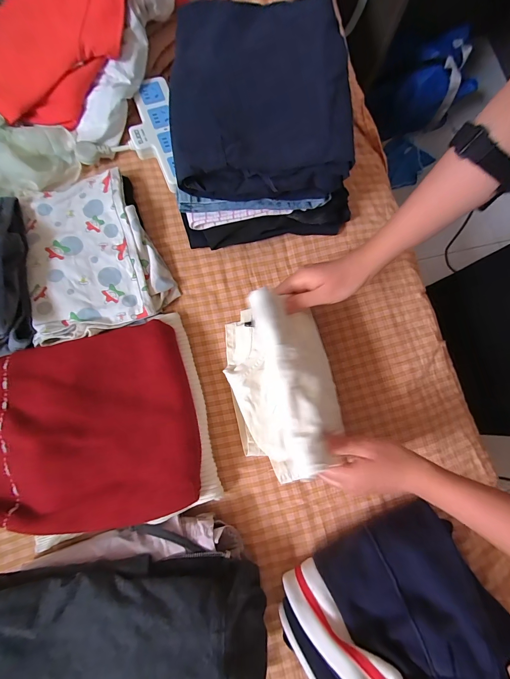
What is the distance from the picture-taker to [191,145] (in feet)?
1.086

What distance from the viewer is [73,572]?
34.2 cm

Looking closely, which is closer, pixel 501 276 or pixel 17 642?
pixel 17 642

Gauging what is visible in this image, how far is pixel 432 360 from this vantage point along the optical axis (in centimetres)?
47.7

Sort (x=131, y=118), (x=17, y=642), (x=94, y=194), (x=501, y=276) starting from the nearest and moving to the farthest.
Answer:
(x=17, y=642), (x=94, y=194), (x=131, y=118), (x=501, y=276)

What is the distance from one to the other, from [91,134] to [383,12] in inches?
32.66

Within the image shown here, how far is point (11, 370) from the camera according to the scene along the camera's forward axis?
386mm

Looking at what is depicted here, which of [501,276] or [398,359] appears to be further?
[501,276]

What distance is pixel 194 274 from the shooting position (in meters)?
0.475

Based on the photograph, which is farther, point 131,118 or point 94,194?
point 131,118

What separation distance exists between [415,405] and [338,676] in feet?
1.037

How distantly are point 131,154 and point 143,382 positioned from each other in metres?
0.367

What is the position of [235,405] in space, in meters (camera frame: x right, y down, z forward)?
(-0.028, 0.095, 0.446)

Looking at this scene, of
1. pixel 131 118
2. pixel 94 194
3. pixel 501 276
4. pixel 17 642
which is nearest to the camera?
pixel 17 642

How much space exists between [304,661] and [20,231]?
0.634 m

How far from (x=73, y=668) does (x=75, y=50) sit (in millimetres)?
743

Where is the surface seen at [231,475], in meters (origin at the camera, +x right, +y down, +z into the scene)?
(-0.032, 0.185, 0.424)

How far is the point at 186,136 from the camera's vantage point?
33.3 centimetres

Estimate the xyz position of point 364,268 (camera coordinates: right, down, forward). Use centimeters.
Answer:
(12.8, -8.3, 36.5)

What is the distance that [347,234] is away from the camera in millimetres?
501

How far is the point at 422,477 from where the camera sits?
0.322m

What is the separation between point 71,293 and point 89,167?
213 mm

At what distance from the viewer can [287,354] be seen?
0.325 meters
